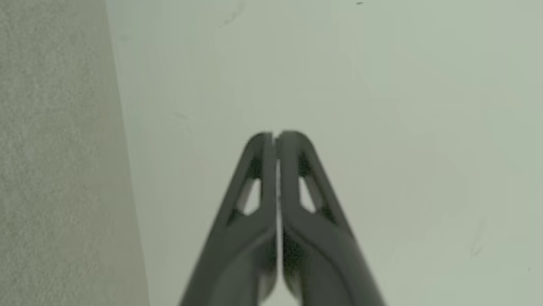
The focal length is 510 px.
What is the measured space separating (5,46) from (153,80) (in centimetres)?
52.3

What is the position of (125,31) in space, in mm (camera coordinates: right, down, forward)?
(-200, -163, 670)

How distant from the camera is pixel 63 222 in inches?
11.37

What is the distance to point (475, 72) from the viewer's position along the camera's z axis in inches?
27.25

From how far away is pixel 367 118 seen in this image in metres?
0.746

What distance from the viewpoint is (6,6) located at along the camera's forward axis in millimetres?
206

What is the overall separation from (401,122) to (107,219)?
19.38 inches

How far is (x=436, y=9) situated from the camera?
0.640m

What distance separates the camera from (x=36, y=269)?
259mm

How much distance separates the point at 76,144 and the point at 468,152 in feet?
1.984

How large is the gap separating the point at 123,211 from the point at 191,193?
0.442m

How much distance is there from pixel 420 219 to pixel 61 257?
619mm

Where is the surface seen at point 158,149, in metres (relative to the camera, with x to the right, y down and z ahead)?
(-0.179, -0.006, 0.805)

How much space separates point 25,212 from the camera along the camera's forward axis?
0.242 metres

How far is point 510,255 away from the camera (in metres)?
0.774

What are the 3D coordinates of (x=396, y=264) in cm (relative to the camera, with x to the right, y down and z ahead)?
(19.3, 17.2, 84.3)

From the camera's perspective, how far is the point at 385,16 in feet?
2.125

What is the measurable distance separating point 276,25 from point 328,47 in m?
0.076
